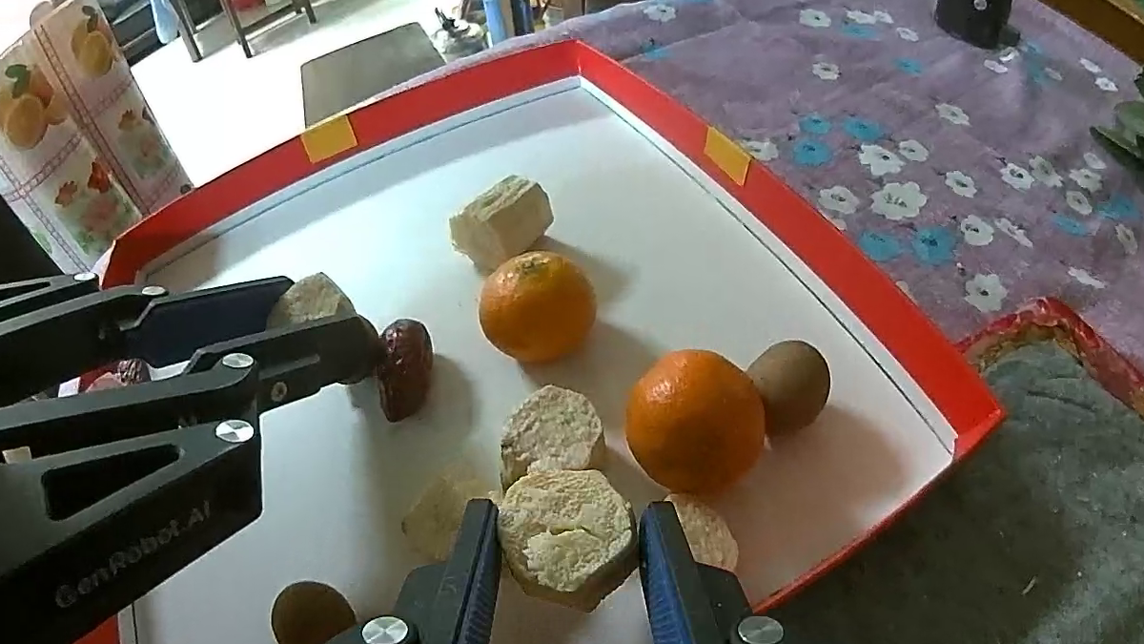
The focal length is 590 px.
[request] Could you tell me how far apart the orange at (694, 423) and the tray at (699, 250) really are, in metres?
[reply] 0.092 metres
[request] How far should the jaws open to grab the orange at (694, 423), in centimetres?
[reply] 3.3 centimetres
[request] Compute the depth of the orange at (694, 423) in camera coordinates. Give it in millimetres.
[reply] 129 millimetres
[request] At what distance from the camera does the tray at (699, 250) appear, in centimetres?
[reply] 20.1 centimetres
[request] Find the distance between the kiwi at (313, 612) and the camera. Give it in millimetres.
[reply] 123 millimetres
